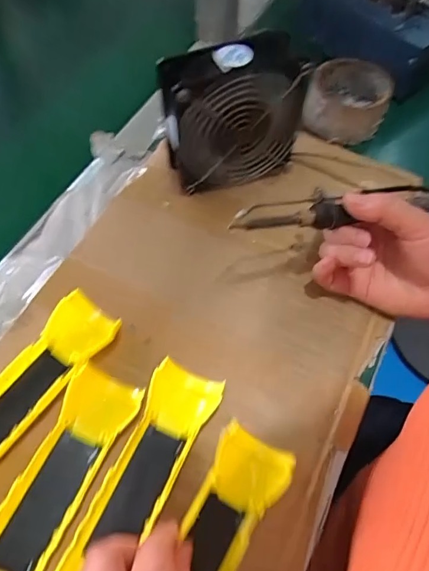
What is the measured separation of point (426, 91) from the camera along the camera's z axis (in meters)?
0.546

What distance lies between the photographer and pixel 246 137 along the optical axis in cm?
41.3

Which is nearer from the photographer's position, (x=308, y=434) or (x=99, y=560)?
(x=99, y=560)

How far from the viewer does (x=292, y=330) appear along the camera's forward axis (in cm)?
38.4

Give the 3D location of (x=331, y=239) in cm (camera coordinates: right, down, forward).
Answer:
(9.5, -3.7, 36.7)

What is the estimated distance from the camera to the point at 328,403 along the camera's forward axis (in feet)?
1.151

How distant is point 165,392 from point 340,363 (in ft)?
0.478

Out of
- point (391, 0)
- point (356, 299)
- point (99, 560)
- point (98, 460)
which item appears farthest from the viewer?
point (391, 0)

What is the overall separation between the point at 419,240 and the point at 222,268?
0.163 meters

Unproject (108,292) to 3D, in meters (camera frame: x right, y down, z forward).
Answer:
(-0.091, 0.007, 0.398)

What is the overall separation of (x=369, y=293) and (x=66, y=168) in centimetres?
162.1

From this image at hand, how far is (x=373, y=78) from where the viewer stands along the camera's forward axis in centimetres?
50.9

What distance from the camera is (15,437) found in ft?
1.044

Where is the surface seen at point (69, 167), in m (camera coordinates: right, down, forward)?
(-0.549, -0.448, 1.773)

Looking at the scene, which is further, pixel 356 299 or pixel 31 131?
pixel 31 131

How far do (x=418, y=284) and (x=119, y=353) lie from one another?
0.818 feet

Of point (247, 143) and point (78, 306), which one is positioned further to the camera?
point (247, 143)

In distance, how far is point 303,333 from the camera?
384mm

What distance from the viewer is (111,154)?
1.633 ft

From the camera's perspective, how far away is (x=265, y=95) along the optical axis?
1.256 ft

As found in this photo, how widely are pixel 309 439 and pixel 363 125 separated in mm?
339

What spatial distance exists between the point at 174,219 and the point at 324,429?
23.2cm

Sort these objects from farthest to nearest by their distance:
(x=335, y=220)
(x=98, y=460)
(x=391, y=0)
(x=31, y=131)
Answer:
(x=31, y=131)
(x=391, y=0)
(x=335, y=220)
(x=98, y=460)
